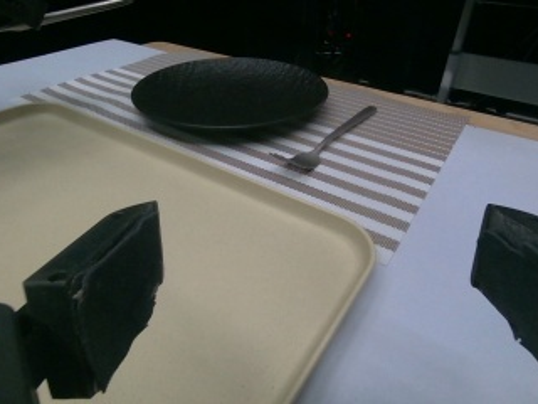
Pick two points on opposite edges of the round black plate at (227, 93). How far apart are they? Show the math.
Physical size: about 20.4 cm
Opposite edges: (131, 93), (327, 93)
Size in the image = 327 - 131 = 196 px
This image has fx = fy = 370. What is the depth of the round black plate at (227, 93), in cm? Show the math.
Distance = focal length * physical size / size in the image = 370 * 20.4 / 196 = 38.5 cm
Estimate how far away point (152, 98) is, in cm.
38.5
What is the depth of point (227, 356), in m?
0.172
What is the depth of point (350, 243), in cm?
23.0
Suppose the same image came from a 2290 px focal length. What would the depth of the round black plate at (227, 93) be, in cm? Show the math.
Distance = focal length * physical size / size in the image = 2290 * 20.4 / 196 = 238.3 cm
